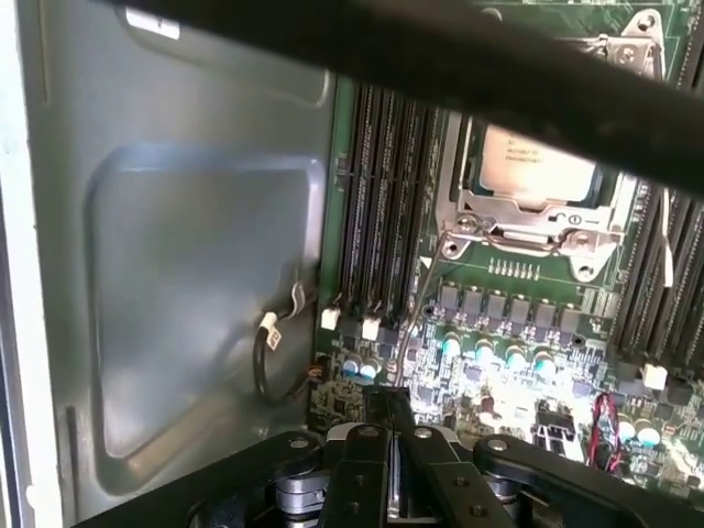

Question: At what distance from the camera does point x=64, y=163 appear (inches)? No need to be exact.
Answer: Approximately 3 inches.

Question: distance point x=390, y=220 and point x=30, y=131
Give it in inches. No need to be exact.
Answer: Somewhere around 6 inches.

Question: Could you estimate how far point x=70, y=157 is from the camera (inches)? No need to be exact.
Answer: Approximately 3 inches.

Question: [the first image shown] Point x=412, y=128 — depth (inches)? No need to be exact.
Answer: 7 inches from the camera.

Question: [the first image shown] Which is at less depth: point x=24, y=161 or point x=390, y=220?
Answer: Point x=24, y=161, I think.

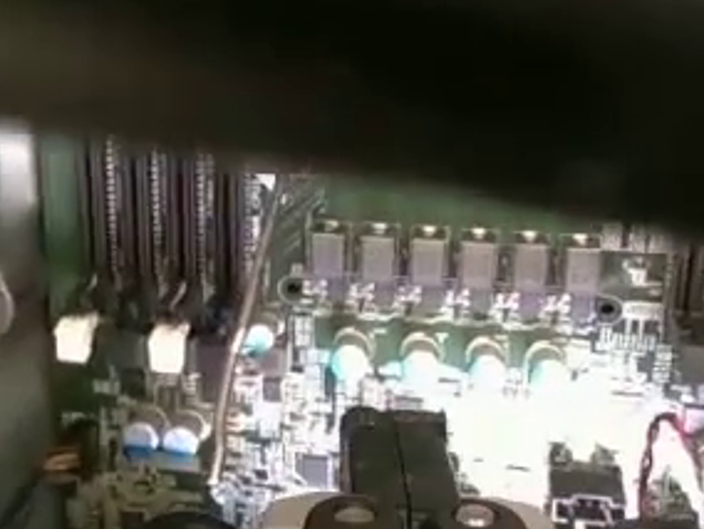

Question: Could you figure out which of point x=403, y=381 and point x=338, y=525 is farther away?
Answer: Point x=403, y=381, I'd say.

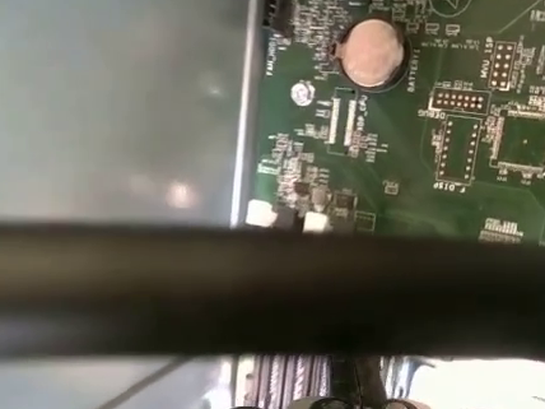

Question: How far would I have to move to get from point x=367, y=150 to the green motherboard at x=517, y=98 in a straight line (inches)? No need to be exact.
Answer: Best guess: 2 inches.

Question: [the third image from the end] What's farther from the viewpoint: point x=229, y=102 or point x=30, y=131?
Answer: Point x=229, y=102 is farther.

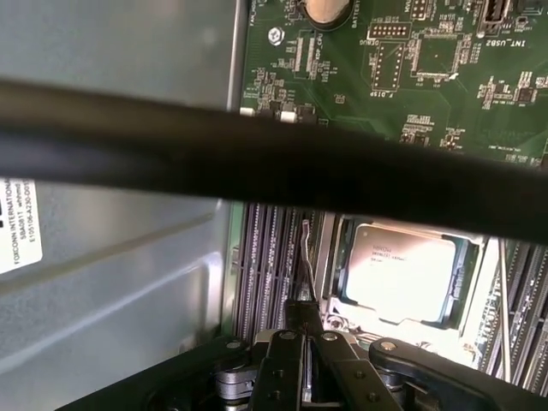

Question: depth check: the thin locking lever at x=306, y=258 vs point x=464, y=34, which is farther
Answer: My answer is the thin locking lever at x=306, y=258.

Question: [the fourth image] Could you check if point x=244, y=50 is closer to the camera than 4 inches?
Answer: no

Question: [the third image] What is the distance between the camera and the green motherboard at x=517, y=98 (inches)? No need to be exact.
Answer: Estimated at 5 inches.

